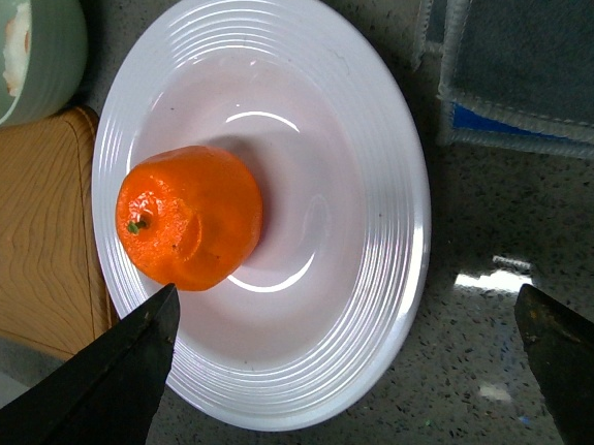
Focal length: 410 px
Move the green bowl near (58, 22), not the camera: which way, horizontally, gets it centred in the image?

right

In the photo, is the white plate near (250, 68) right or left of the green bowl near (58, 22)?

right

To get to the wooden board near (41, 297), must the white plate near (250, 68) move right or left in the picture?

left

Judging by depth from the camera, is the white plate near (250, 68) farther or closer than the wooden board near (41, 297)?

closer

